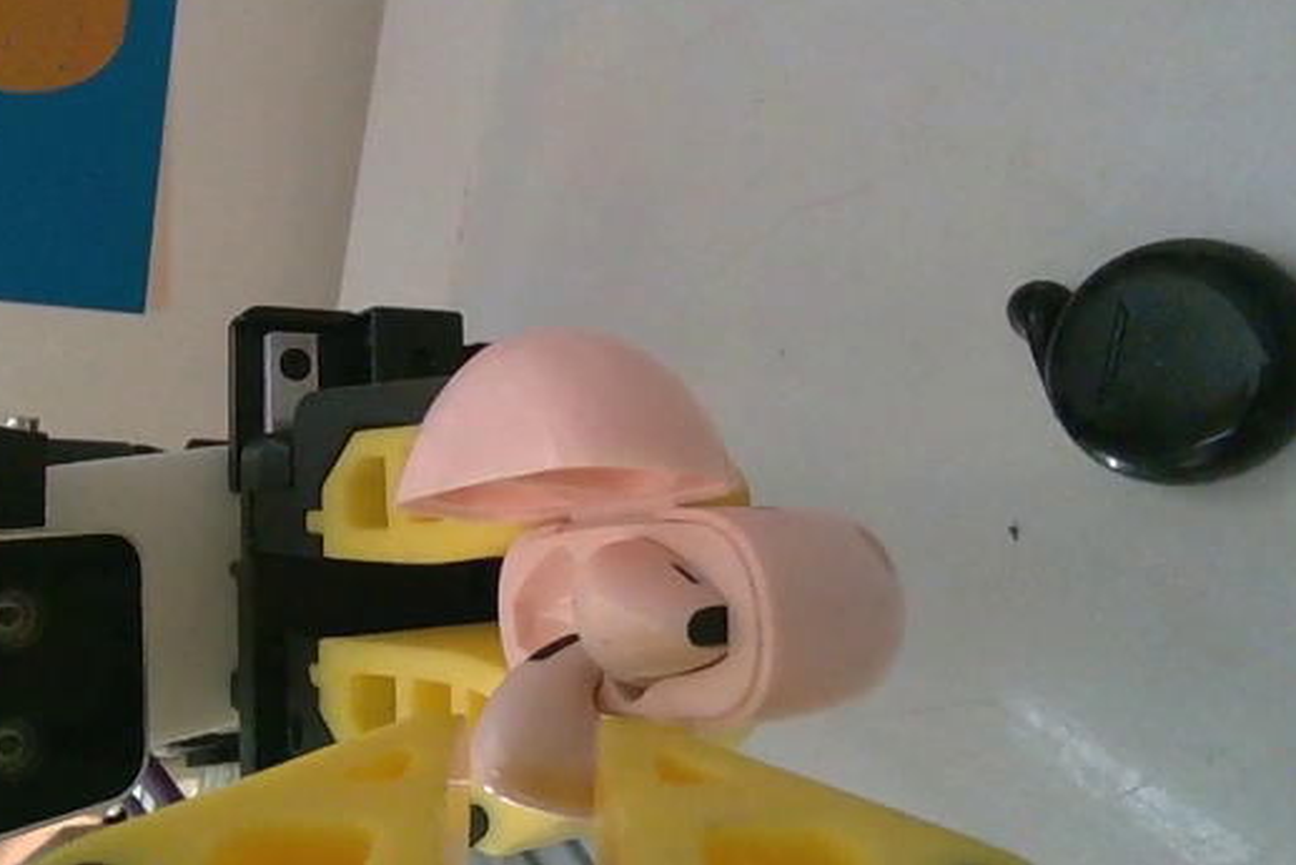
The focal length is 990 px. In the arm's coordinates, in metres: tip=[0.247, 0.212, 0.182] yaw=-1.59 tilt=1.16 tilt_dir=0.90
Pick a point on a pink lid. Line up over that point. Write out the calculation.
Pink lid: at (560, 424)
Spot straight below the gripper: (576, 754)
Offset right in the picture: about 0.008 m
Offset up in the picture: about 0.031 m
Picture right, in the arm's axes = (cos(yaw), sin(yaw)) = (cos(-1.59), sin(-1.59)) = (-0.019, -1.000)
Picture up, in the arm's axes = (-sin(yaw), cos(yaw)) = (1.000, -0.019)
Move = offset right * picture right + offset up * picture up = 0.008 * (-0.019, -1.000) + 0.031 * (1.000, -0.019) = (0.031, -0.009) m
New position = tip + move = (0.247, 0.212) + (0.031, -0.009) = (0.278, 0.203) m
Distance to move = sqrt(0.031^2 + (-0.009)^2) = 0.032 m
Lined up to begin with (within 0.02 m)? 0.032 >= 0.02, so no
